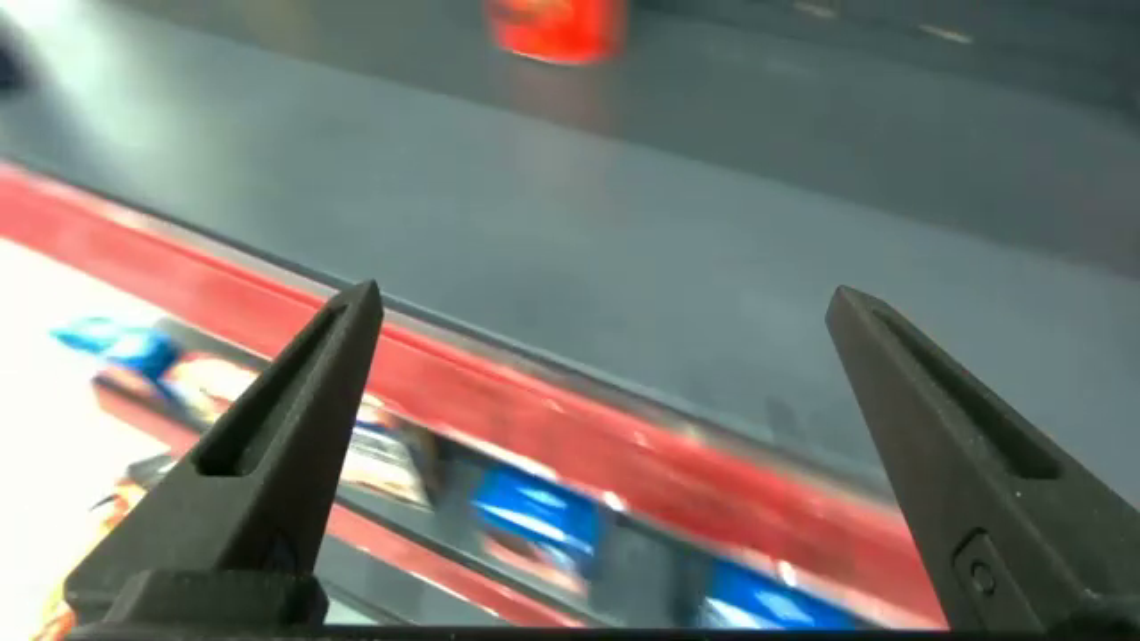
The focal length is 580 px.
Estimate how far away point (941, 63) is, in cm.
34.8
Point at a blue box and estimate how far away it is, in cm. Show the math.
Pixel: (540, 522)
Edges: (476, 498), (594, 552)
Apparent span = √((594 − 476)² + (552 − 498)²) = 130 px
True span ≈ 10.0 cm
Depth = focal length × true span / apparent span = 580 × 10.0 / 130 = 44.6 cm
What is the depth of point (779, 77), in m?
0.34
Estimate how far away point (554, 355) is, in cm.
22.5
